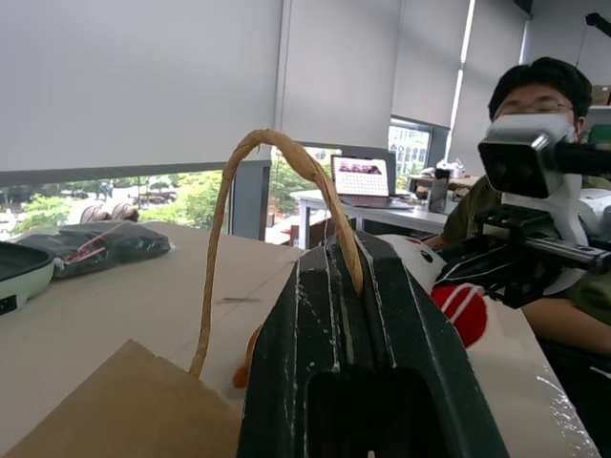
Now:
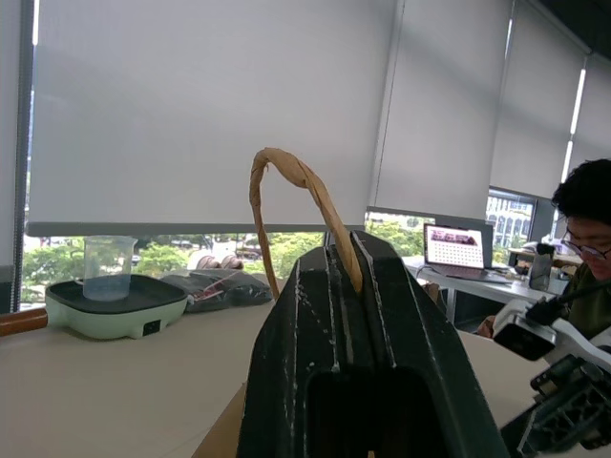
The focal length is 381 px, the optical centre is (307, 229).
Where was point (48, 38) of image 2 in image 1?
out of view
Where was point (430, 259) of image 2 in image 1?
[338, 191]
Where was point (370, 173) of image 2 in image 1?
[273, 102]
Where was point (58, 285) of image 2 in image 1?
out of view
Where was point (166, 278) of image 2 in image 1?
[25, 239]
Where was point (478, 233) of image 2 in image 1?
[383, 162]
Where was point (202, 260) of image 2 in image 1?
[87, 211]
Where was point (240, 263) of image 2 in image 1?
[134, 211]
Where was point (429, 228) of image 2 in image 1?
[336, 160]
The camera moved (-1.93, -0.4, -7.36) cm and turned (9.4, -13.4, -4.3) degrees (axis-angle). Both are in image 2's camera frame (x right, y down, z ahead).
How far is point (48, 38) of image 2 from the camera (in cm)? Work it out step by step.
Same point in image 1: out of view, so can't triangulate
Depth ≈ 69.9 cm
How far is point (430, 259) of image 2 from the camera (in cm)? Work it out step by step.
Same point in image 1: (338, 191)
Lens distortion: small
Corrected for the turn = (338, 191) rotated by (-9.4, 13.4, 4.3) degrees = (432, 260)
Disparity in x = 432 − 430 = 2 px, too small to triangulate
Depth ≈ 155.2 cm
